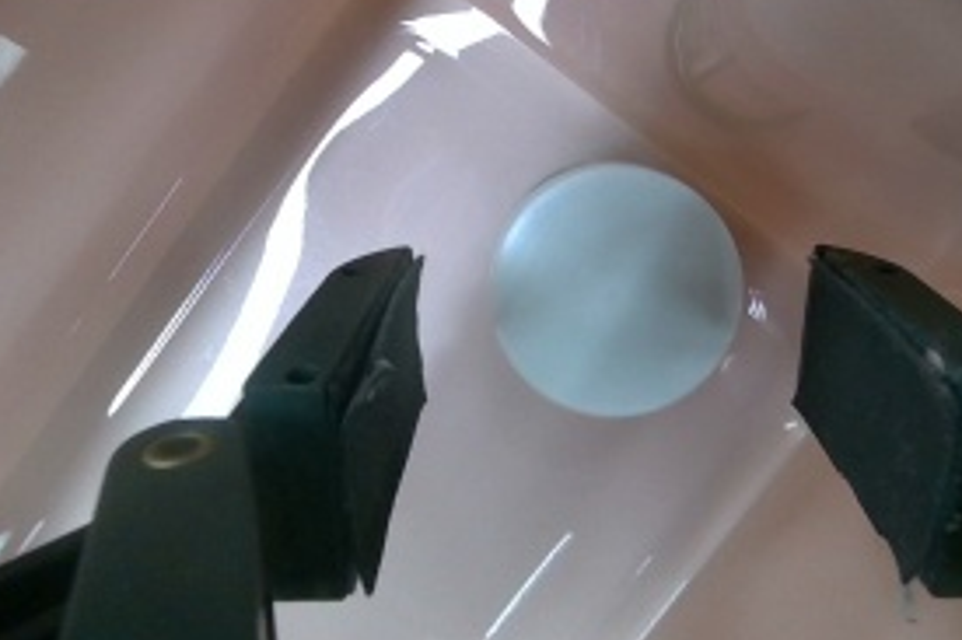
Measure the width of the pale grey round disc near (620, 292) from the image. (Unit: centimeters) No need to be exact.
Approximately 5 cm.
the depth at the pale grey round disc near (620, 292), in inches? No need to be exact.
Looks like 7 in.
